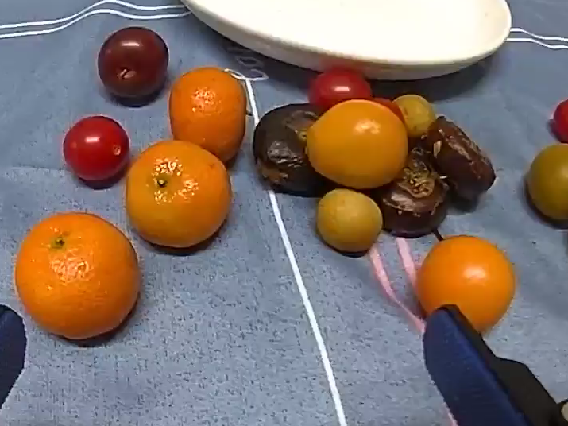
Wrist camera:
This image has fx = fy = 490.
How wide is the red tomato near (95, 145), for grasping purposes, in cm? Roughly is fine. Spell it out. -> three centimetres
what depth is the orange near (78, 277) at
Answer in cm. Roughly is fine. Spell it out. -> fifteen centimetres
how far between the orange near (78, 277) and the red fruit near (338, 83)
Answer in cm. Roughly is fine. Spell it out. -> sixteen centimetres
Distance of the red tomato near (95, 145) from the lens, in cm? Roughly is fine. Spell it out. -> twenty-one centimetres
